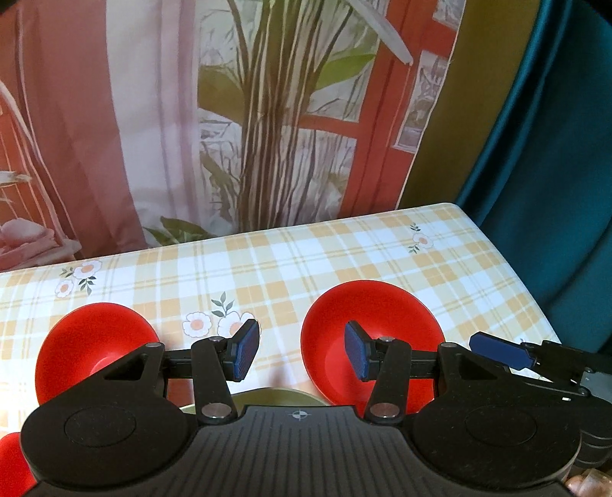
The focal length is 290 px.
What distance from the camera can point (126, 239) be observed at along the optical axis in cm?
38.4

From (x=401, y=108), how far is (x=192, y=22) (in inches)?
11.44

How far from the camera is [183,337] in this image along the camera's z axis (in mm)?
243

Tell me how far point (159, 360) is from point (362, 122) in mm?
365

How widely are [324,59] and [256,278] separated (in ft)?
0.864

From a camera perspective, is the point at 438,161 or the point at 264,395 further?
the point at 438,161

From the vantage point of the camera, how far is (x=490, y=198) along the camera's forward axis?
0.519 meters

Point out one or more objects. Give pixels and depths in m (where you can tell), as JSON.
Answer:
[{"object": "red window", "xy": [377, 121]}, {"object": "large red bowl", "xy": [386, 317], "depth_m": 0.260}]

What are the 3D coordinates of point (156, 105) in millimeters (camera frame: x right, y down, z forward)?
(-160, -170, 259)

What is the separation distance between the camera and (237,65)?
0.253 m

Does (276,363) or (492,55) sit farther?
(492,55)

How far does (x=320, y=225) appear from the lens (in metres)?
0.386

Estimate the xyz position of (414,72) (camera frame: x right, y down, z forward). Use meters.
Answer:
(0.156, -0.248, 0.299)

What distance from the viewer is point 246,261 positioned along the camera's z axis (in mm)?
322

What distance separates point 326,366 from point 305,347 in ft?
0.145

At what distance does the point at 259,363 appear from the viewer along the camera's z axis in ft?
0.779

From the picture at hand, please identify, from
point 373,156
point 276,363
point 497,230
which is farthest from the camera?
point 497,230

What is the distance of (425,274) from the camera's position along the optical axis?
1.099ft
